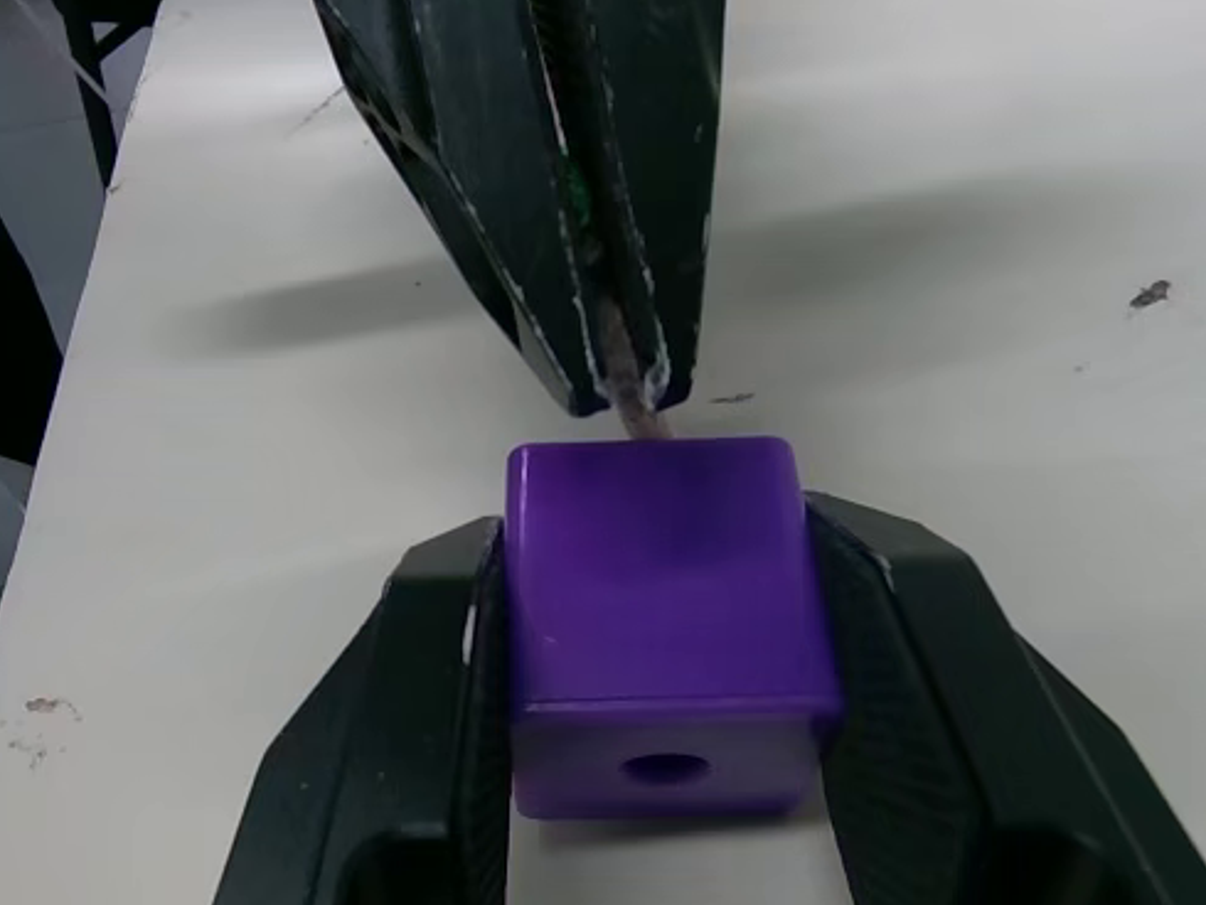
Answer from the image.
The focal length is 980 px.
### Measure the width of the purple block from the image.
About 2.6 cm.

